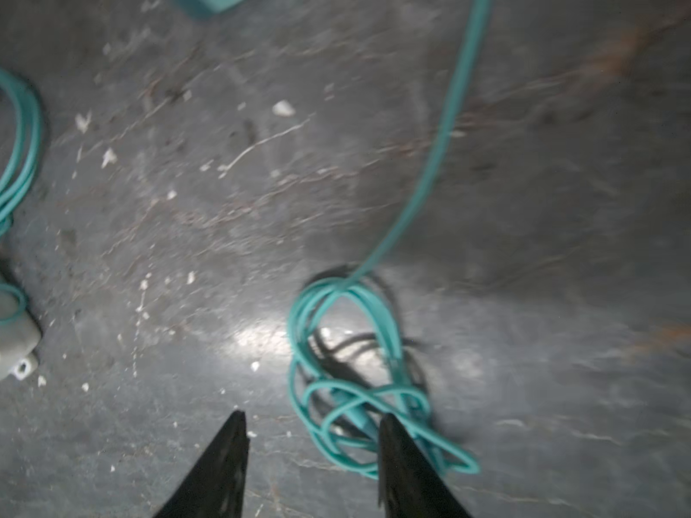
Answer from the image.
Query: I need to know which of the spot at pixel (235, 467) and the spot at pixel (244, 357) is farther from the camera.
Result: Of the spot at pixel (235, 467) and the spot at pixel (244, 357), the one sitting further away is the spot at pixel (244, 357).
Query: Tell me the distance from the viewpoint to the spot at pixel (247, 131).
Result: The z-distance from the camera to the spot at pixel (247, 131) is 13.6 centimeters.
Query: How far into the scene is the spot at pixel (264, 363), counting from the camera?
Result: The spot at pixel (264, 363) lies at roughly 16.5 centimeters from the camera.
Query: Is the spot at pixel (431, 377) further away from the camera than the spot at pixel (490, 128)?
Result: Yes
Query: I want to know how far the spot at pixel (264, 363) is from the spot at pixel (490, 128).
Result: The spot at pixel (264, 363) and the spot at pixel (490, 128) are 15.4 centimeters apart.
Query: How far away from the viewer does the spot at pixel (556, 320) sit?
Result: The spot at pixel (556, 320) appears at a camera distance of 13.2 centimeters.
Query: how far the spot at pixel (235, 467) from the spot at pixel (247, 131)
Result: In the real scene, the spot at pixel (235, 467) and the spot at pixel (247, 131) are separated by 12.8 centimeters, point to point.
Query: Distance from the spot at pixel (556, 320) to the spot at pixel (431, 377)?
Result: From the spot at pixel (431, 377) to the spot at pixel (556, 320) it is 5.7 centimeters.
